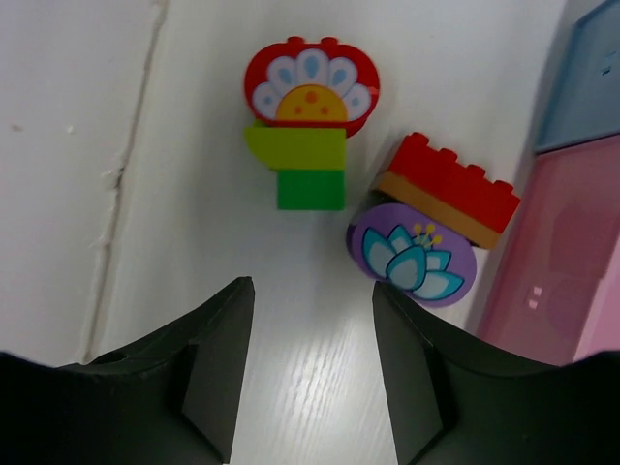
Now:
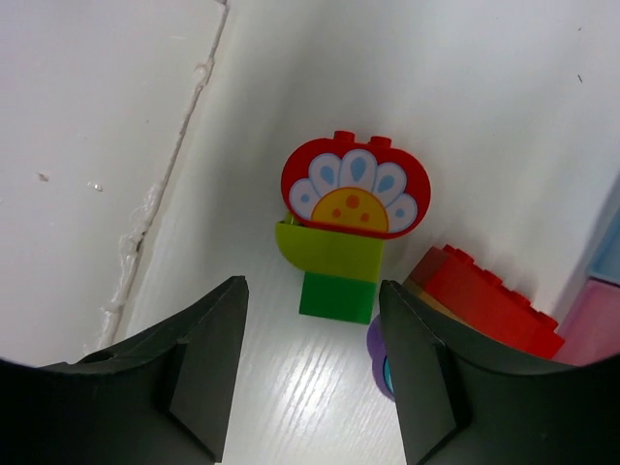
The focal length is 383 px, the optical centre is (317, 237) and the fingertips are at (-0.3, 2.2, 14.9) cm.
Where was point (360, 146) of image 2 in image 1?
[311, 46]
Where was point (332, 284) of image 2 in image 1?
[304, 177]
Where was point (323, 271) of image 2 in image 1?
[294, 167]
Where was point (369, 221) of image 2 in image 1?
[329, 113]
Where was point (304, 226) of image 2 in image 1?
[270, 126]
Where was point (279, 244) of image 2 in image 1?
[250, 147]
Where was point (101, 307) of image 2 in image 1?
[90, 246]
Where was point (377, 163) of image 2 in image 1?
[328, 59]
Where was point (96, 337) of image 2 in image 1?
[89, 278]
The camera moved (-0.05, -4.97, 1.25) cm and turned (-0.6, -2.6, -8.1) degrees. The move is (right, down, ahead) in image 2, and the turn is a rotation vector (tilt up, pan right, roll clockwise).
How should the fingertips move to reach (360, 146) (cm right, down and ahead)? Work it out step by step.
Match in image 1: (311, 46)
Lens distortion: small
Without the rotation = (311, 46) rotated by (0.6, 2.6, 8.1) degrees = (356, 43)
Parallax in y = 43 - 146 = -103 px
Pixels from centre = 43 - 237 = -194 px
Depth = (focal length * move down - pixels from centre * move ahead) / parallax = (383 * (-4.97) - (-194) * 1.25) / (-103) = (-1903.51 - (-242.5)) / (-103) = -1661.01 / (-103) = 16.1 cm
Right of the camera = (x - centre x) * depth / focal length = (360 - 317) * 16.1 / 383 = 1.8 cm
Down from the camera = (y - centre y) * depth / focal length = (146 - 237) * 16.1 / 383 = -3.8 cm
Offset = (right, down, depth) - fingertips = (1.8, -3.8, 16.1) - (-0.3, 2.2, 14.9) = (2.1, -6.0, 1.2) cm
Between the fingers? no
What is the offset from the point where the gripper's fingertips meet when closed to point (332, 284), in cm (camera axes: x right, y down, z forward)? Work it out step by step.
Match in image 1: (304, 177)
Lens distortion: small
Without the rotation = (304, 177) rotated by (0.6, 2.6, 8.1) degrees = (330, 173)
Parallax in y = 173 - 284 = -111 px
Pixels from centre = 173 - 237 = -64 px
Depth = (focal length * move down - pixels from centre * move ahead) / parallax = (383 * (-4.97) - (-64) * 1.25) / (-111) = (-1903.51 - (-80)) / (-111) = -1823.51 / (-111) = 16.4 cm
Right of the camera = (x - centre x) * depth / focal length = (332 - 317) * 16.4 / 383 = 0.6 cm
Down from the camera = (y - centre y) * depth / focal length = (284 - 237) * 16.4 / 383 = 2.0 cm
Offset = (right, down, depth) - fingertips = (0.6, 2.0, 16.4) - (-0.3, 2.2, 14.9) = (0.9, -0.2, 1.5) cm
Between the fingers? maybe
